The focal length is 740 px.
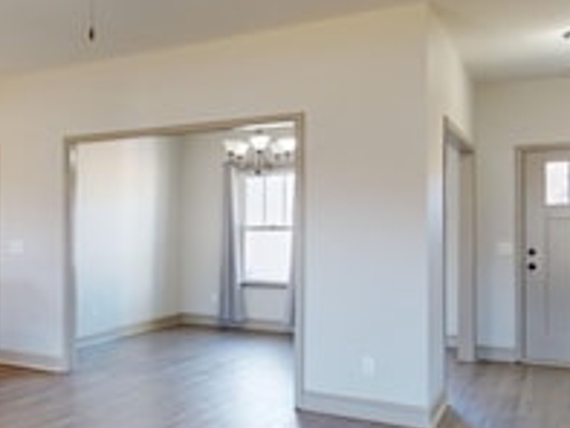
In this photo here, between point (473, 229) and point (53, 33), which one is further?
point (473, 229)

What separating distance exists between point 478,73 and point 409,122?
8.94ft

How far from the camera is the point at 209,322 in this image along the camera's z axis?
32.4 ft

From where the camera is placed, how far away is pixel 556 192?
8.09 meters

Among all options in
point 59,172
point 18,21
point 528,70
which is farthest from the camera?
point 528,70

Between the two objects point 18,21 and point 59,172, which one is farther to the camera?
point 59,172

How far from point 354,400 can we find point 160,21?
2.89 m

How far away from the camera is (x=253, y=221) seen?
9815mm

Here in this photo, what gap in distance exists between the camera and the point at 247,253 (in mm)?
9806

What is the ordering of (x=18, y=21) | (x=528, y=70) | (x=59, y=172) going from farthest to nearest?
(x=528, y=70) > (x=59, y=172) > (x=18, y=21)

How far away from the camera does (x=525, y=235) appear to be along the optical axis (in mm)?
8113

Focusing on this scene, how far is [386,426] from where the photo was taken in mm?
5170

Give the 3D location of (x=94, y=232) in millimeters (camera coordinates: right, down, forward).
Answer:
(-2143, 211, 8071)

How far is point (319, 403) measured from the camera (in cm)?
541

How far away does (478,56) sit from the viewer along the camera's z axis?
270 inches

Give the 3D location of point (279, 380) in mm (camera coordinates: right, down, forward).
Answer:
(-113, 1418, 6531)

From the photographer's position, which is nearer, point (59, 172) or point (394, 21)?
point (394, 21)

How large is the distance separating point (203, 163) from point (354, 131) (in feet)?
15.9

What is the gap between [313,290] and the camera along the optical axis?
540cm

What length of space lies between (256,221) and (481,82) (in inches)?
120

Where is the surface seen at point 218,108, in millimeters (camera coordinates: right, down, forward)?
(-550, -805, 5783)

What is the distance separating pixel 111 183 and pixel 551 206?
4.37 meters

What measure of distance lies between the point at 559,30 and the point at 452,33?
28.9 inches
